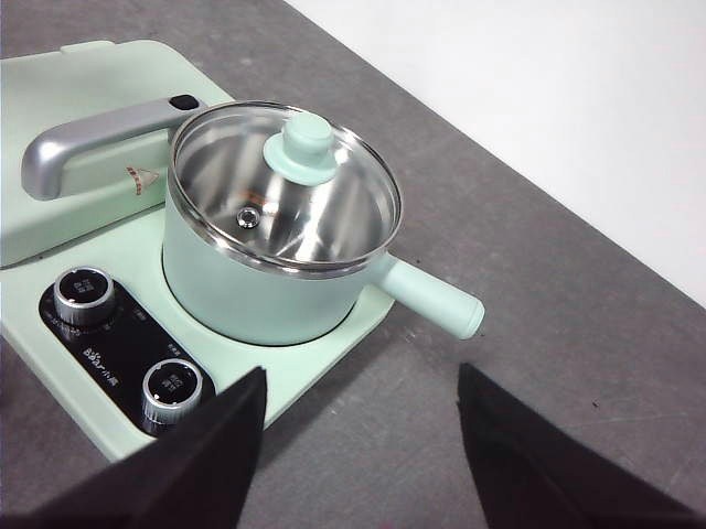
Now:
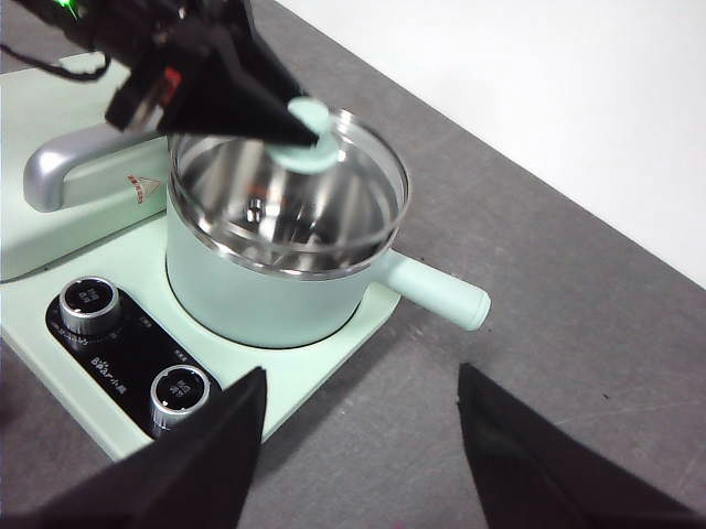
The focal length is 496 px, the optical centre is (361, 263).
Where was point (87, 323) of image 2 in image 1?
[81, 313]
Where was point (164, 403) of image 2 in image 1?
[156, 397]
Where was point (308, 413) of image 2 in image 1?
[299, 412]
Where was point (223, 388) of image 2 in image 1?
[218, 384]
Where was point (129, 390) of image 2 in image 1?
[121, 382]
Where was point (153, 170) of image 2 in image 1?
[154, 162]
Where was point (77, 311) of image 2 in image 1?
[71, 301]
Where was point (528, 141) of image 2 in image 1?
[527, 148]
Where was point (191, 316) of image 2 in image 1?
[185, 311]
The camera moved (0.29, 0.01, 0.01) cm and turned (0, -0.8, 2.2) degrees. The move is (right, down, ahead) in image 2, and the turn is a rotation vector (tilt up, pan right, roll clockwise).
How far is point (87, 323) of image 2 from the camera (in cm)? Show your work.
Same point in image 1: (81, 313)
Lens distortion: small
Corrected for the turn = (81, 313) rotated by (0, 0.8, -2.2) degrees = (92, 323)
Shift in x = 92 - 87 = 5 px, too small to triangulate
Depth: about 30.7 cm
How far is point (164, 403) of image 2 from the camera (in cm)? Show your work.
Same point in image 1: (156, 397)
Lens distortion: small
Corrected for the turn = (156, 397) rotated by (0, 0.8, -2.2) degrees = (169, 404)
Shift in x = 169 - 164 = 5 px, too small to triangulate
Depth: about 28.6 cm
